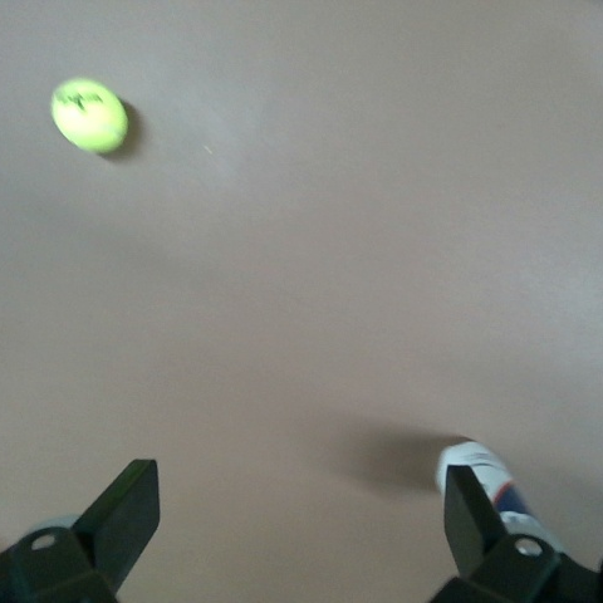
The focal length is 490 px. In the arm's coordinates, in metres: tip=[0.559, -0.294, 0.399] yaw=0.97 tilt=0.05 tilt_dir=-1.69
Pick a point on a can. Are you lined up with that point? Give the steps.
Can: pixel (489, 470)
Spot straight below the gripper: (339, 322)
Error right in the picture ≈ 0.157 m
Error up in the picture ≈ -0.147 m
Picture right, in the arm's axes = (cos(yaw), sin(yaw)) = (cos(0.97), sin(0.97)) = (0.565, 0.825)
Picture up, in the arm's axes = (-sin(yaw), cos(yaw)) = (-0.825, 0.565)
Move = error right * picture right + error up * picture up = 0.157 * (0.565, 0.825) + (-0.147) * (-0.825, 0.565) = (0.210, 0.046) m
New position = tip + move = (0.559, -0.294) + (0.210, 0.046) = (0.769, -0.248) m
Distance to move = sqrt(0.210^2 + 0.046^2) = 0.215 m
Lined up (within 0.02 m)? 0.215 >= 0.02, so no
